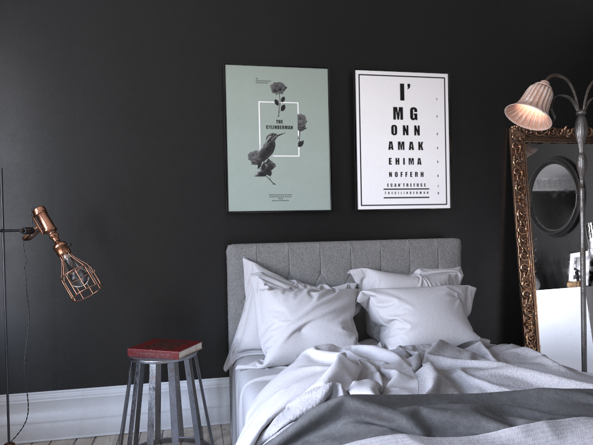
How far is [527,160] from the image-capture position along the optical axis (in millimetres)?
4159

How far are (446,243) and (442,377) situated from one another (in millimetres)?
1790

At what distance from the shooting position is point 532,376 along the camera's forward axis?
2.33 meters

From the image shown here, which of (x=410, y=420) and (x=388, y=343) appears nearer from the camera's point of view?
(x=410, y=420)

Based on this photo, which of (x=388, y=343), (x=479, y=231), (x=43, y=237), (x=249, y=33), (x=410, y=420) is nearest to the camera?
(x=410, y=420)

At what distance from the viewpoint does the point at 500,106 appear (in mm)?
4162

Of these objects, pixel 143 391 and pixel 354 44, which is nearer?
pixel 143 391

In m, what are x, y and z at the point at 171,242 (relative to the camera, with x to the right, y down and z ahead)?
(-0.89, 0.07, 3.66)

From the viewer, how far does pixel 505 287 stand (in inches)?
165

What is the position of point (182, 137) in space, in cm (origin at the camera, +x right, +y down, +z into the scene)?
(-82, -68, 367)

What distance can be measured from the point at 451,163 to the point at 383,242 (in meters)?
0.90

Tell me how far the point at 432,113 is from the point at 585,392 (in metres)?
2.51

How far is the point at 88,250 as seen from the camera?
3549 millimetres

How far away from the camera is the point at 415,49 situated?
4.01 m

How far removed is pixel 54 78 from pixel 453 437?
330 cm

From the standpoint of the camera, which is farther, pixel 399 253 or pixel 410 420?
pixel 399 253

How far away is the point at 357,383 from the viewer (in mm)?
2135

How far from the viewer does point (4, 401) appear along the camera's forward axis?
11.3 feet

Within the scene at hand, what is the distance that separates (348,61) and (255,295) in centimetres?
192

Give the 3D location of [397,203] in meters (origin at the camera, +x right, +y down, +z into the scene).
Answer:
(0.78, -0.23, 3.94)

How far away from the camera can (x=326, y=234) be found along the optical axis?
388 cm

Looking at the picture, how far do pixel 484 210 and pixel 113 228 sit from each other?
2.85m

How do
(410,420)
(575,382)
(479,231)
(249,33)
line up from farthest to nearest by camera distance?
(479,231)
(249,33)
(575,382)
(410,420)
